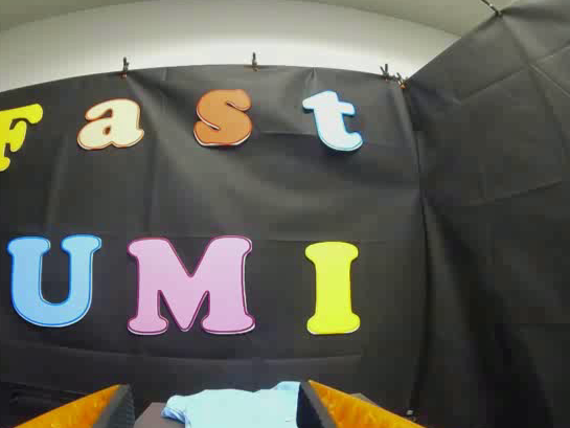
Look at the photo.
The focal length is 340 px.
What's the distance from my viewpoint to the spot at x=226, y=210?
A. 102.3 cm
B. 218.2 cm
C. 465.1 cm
A.
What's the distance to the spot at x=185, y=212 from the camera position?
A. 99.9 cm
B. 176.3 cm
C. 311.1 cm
A.
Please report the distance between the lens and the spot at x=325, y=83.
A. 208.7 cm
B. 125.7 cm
B.
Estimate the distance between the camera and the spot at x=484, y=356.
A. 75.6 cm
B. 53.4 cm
A.
